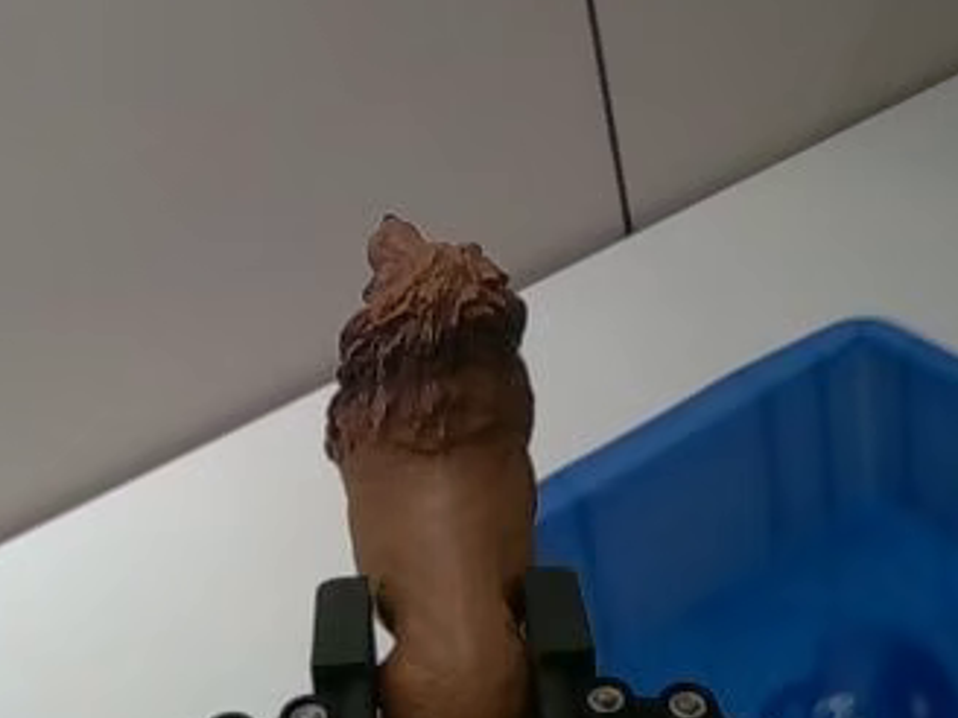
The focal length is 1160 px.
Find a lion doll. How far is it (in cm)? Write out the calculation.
Position in the image: (436, 512)
Opposite edges: (351, 535), (532, 529)
Apparent span = √((532 - 351)² + (535 - 529)²) = 181 px
Physical span ≈ 2.8 cm
Depth = focal length · physical span / apparent span = 1160 · 2.8 / 181 = 17.9 cm
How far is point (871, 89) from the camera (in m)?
0.683
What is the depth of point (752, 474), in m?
0.374
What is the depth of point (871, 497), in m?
0.400
